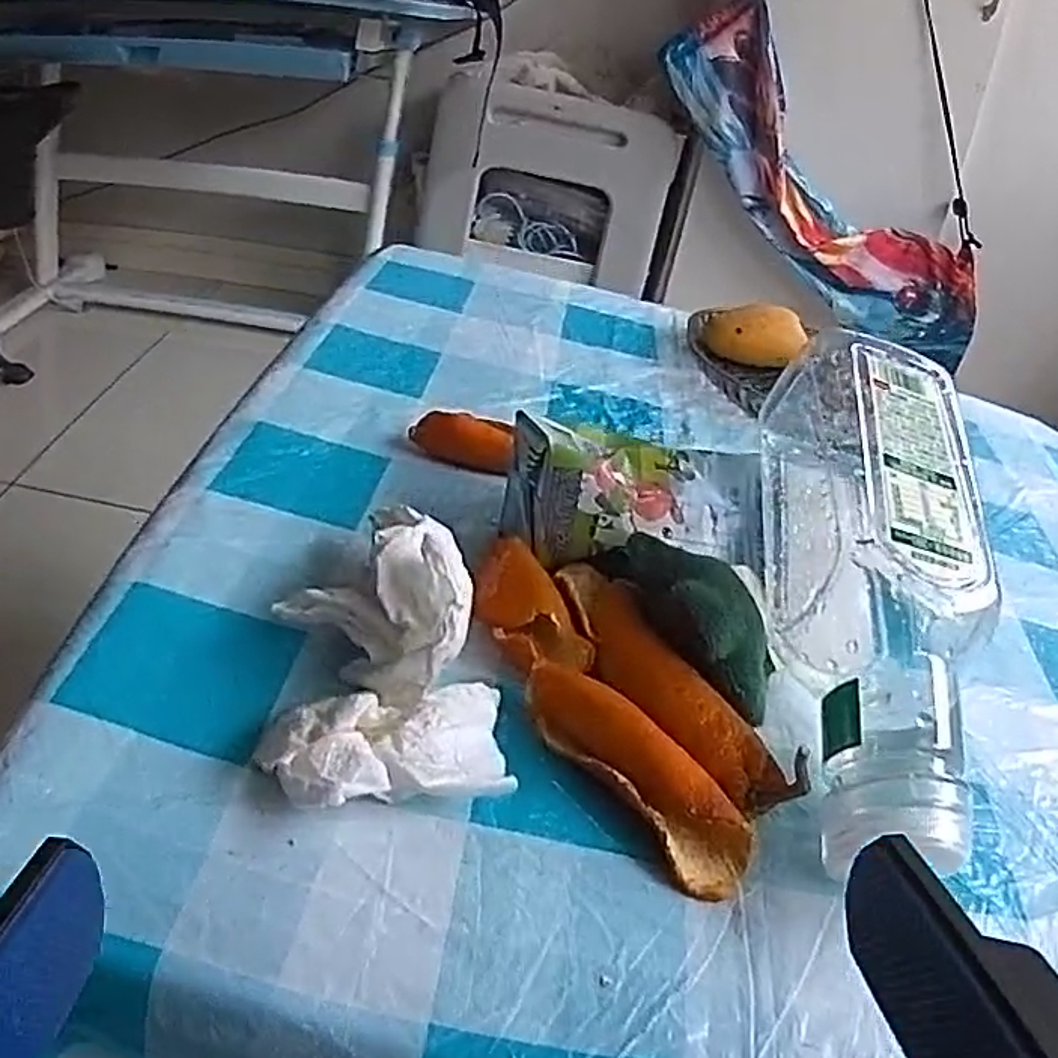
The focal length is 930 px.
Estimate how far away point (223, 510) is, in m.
0.300
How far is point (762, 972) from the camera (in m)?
0.192
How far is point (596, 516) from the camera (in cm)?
28.2
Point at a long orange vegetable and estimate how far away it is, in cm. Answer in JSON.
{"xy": [705, 842], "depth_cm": 21.6}
